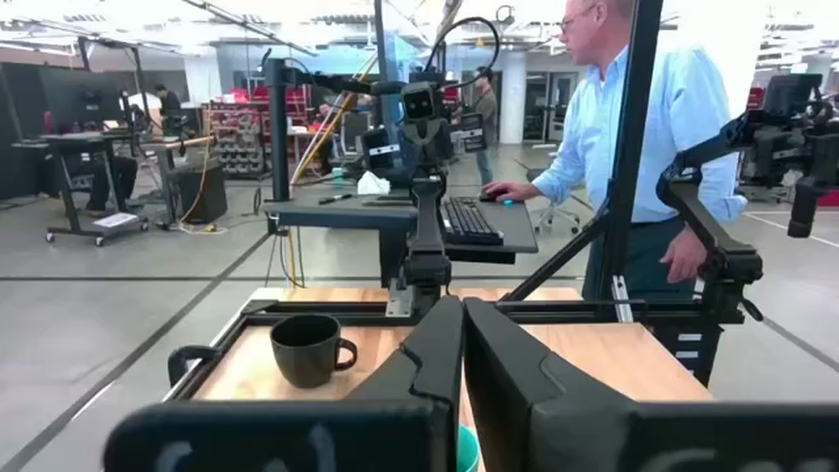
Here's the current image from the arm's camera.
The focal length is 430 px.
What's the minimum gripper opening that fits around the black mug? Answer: about 4.2 inches
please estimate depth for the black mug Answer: about 24.7 inches
